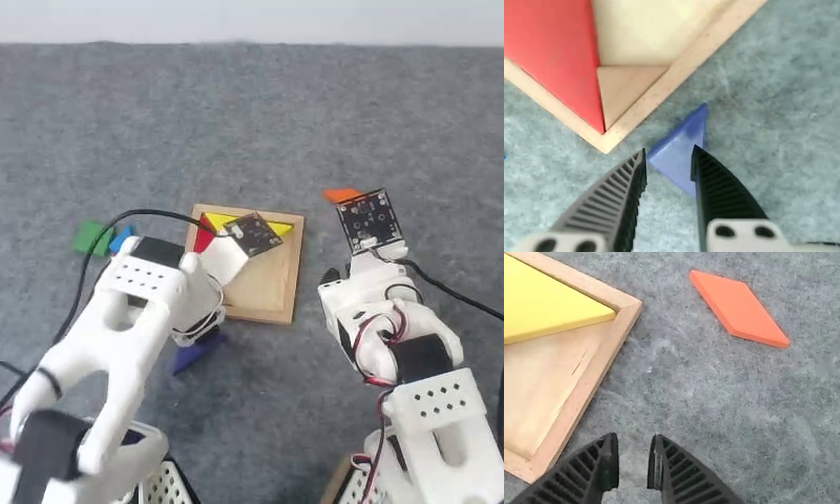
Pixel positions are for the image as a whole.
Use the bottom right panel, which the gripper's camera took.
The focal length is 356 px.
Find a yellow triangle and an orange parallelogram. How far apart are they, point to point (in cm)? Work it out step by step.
Yellow triangle: at (534, 298), depth ≈ 21.5 cm
Orange parallelogram: at (739, 311), depth ≈ 22.1 cm
Gap in the image plane ≈ 12.5 cm
Depth gap = 22.1 − 21.5 = 0.6 cm
Distance = √(gap in the image plane² + depth gap²) = √(12.5² + 0.6²) = 12.5 cm
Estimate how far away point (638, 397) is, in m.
0.21
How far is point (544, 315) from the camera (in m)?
0.21
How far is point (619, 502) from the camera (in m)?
0.19
